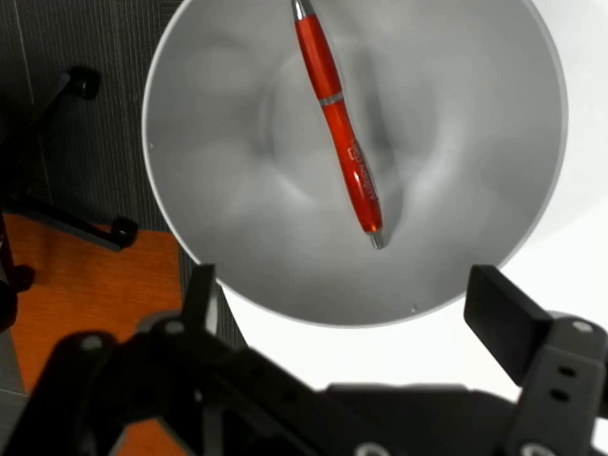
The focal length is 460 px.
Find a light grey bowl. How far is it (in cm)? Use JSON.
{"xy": [217, 171], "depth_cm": 25.1}
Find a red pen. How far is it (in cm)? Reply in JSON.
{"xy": [356, 166], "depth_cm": 24.2}
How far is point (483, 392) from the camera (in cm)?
9.5
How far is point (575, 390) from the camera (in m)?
0.086
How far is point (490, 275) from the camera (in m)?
0.145
